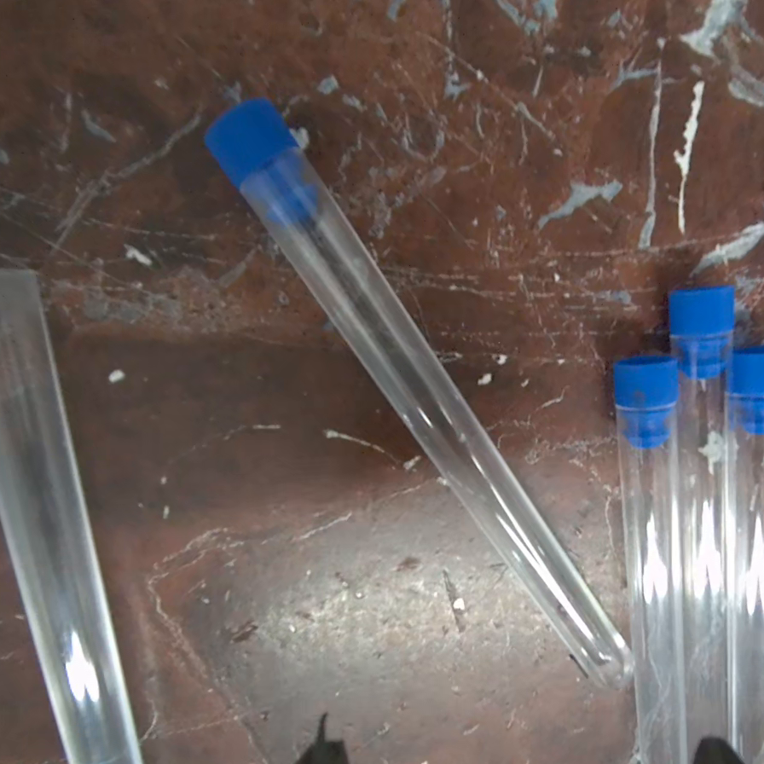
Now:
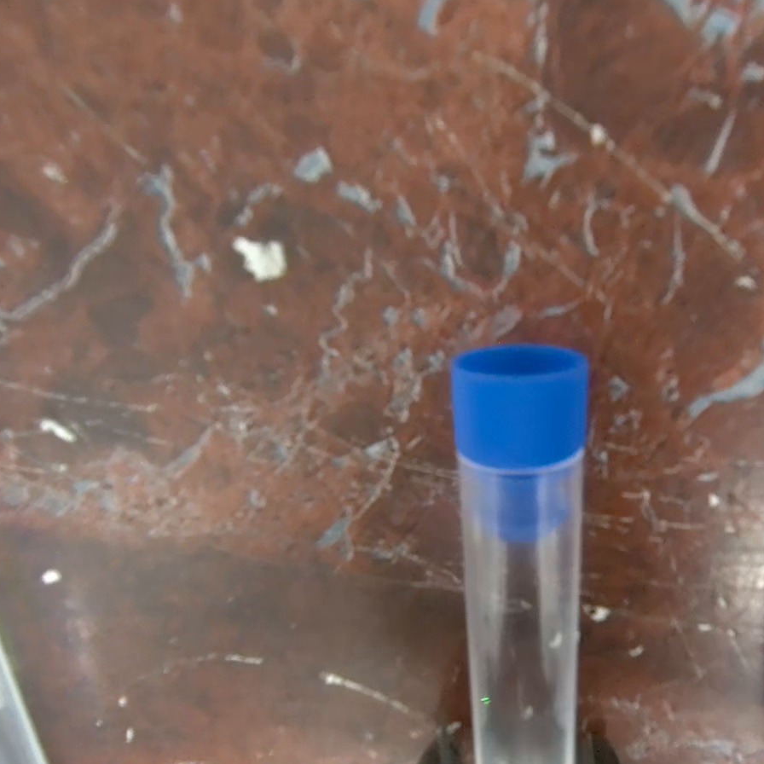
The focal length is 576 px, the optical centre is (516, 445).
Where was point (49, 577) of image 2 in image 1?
[115, 376]
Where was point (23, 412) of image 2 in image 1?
[114, 244]
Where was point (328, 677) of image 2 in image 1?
[328, 433]
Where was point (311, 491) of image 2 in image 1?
[320, 289]
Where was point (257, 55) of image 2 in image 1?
[297, 25]
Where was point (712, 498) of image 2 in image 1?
[555, 276]
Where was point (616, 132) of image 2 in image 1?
[488, 74]
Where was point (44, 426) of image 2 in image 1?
[129, 254]
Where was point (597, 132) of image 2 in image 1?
[479, 74]
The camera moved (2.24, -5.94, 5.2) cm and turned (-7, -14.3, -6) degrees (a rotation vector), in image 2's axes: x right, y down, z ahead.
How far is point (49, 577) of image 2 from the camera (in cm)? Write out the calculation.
In image 1: (115, 376)
Lens distortion: small, but non-square pixels can throw off triangulation
Estimated depth ≈ 9.3 cm
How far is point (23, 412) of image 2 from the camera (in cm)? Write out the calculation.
In image 1: (114, 244)
Lens distortion: small, but non-square pixels can throw off triangulation
Estimated depth ≈ 8.3 cm
